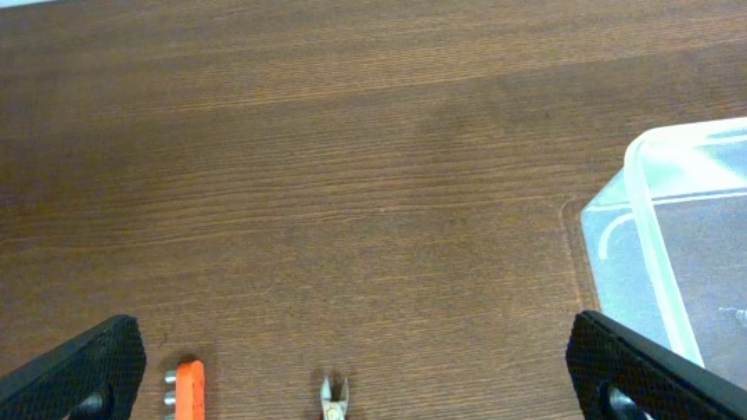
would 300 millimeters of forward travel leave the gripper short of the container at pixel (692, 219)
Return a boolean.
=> False
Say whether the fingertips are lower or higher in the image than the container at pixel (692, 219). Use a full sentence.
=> In the image, the fingertips appear lower than the container at pixel (692, 219).
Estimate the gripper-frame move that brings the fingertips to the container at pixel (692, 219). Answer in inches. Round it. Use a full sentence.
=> The fingertips will meet the container at pixel (692, 219) after a gripper-frame move of 9 inches to the right, 3 inches down and 7 inches forward.
